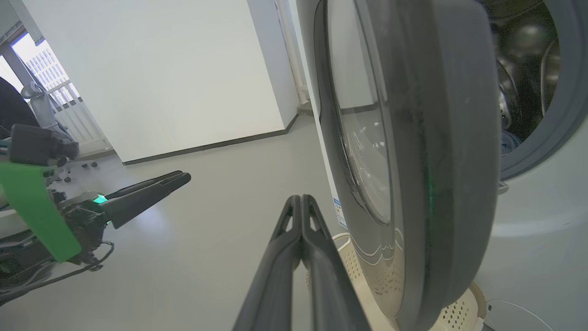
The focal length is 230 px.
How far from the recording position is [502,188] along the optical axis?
0.945ft

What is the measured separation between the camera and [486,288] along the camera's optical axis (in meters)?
0.365

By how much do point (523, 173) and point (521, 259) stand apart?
129 mm

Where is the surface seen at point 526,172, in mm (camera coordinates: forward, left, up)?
(265, -287, -8)

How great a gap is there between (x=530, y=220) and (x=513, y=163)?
75 millimetres

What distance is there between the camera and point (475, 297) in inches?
13.52

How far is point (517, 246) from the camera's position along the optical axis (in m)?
0.293

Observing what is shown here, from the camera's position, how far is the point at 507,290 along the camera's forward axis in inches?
13.22

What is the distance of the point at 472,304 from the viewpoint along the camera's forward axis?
0.343 meters

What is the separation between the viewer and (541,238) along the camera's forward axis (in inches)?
10.39

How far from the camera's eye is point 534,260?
0.282m

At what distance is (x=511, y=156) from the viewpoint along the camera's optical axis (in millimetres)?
271

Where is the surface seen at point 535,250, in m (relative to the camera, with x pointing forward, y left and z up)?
(0.276, -0.316, -0.112)

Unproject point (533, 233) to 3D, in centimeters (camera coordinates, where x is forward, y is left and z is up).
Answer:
(27.1, -30.5, -8.7)
